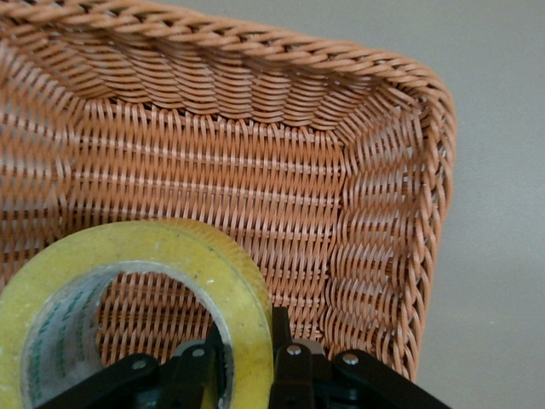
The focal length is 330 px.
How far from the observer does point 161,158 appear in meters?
0.212

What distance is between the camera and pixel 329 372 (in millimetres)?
111

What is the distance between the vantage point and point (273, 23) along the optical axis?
0.220m

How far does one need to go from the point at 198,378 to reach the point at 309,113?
6.28 inches

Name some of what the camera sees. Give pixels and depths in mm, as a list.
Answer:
- tape (212,273): 117 mm

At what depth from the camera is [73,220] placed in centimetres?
20.6

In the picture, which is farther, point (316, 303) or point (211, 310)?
point (316, 303)

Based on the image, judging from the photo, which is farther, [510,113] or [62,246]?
[510,113]

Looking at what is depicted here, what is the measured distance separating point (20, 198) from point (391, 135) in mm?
209

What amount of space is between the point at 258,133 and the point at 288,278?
0.099m

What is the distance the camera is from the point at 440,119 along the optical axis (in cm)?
16.0

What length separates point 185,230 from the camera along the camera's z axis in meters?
0.120

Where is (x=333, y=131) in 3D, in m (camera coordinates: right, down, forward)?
(0.039, -0.049, 0.219)

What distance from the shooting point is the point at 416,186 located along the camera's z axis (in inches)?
6.67

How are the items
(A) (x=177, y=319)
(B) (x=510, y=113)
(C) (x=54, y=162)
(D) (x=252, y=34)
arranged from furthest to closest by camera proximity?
(B) (x=510, y=113) → (A) (x=177, y=319) → (C) (x=54, y=162) → (D) (x=252, y=34)

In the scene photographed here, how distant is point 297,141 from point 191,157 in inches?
2.78

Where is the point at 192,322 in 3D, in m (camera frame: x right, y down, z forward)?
(-0.054, 0.078, 0.219)

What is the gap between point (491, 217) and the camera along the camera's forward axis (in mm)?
248
